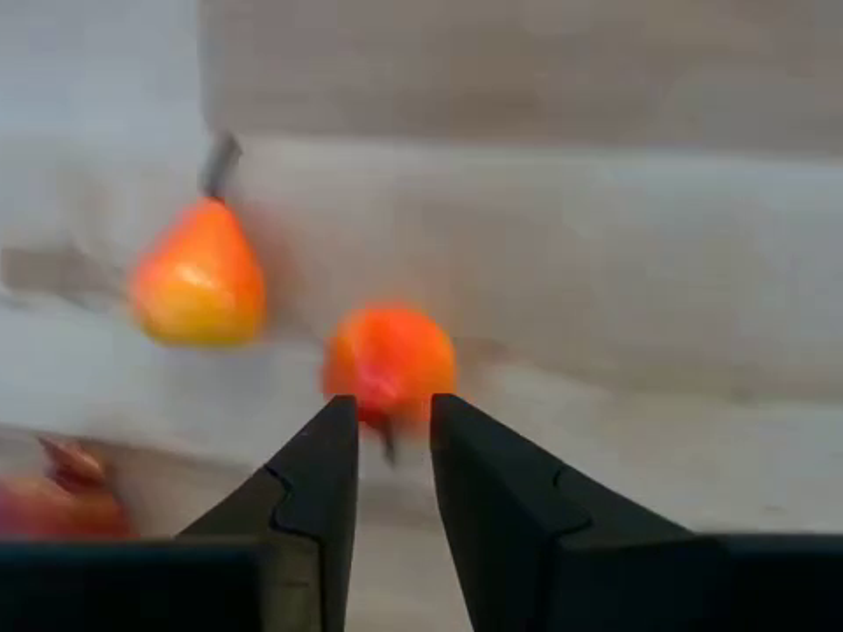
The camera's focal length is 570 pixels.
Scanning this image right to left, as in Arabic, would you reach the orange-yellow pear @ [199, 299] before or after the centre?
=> after
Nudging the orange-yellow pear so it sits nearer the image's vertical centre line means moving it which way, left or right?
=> right
